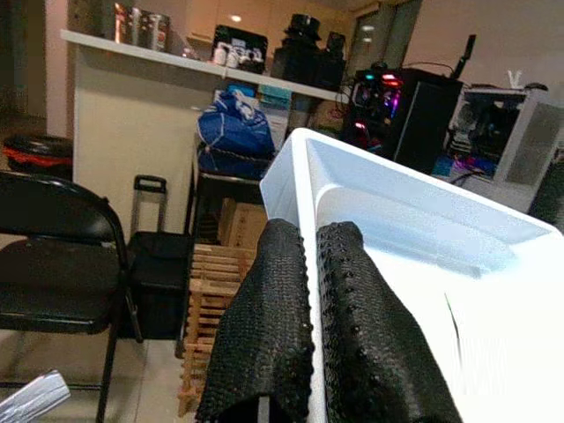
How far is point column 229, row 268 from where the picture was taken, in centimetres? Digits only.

97.8

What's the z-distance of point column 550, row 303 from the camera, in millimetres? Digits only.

190

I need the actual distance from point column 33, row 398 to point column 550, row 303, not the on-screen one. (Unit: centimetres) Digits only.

34.9

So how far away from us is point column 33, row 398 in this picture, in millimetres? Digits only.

264

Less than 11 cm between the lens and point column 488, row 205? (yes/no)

no

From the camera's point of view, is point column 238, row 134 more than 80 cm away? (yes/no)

yes

